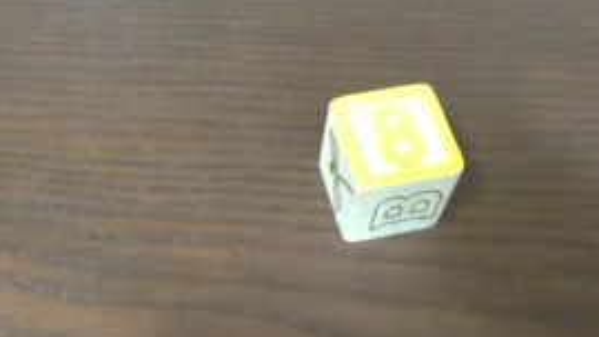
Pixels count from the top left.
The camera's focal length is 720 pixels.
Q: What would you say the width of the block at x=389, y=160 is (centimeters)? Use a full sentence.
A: To grasp the block at x=389, y=160, the gripper must open about 3.9 centimeters.
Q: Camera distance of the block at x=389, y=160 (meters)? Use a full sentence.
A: The distance from the camera to the block at x=389, y=160 is 0.188 meters.
